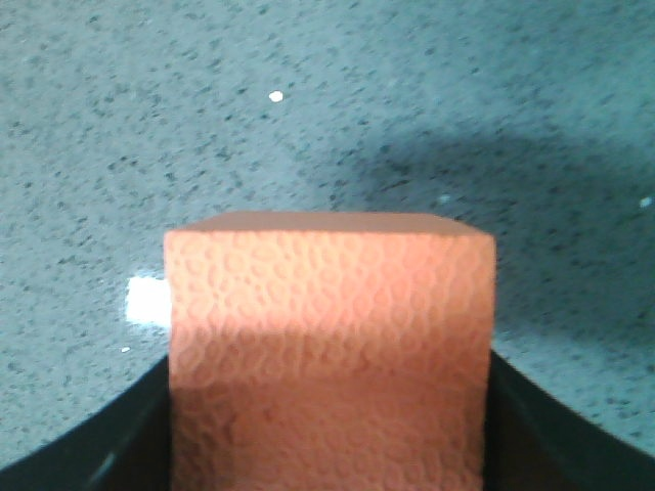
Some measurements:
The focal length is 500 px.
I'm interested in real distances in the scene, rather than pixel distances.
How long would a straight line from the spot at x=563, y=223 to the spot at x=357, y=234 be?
13.5 cm or so.
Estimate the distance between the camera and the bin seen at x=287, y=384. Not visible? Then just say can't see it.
can't see it
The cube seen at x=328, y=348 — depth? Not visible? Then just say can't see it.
9.1 cm.
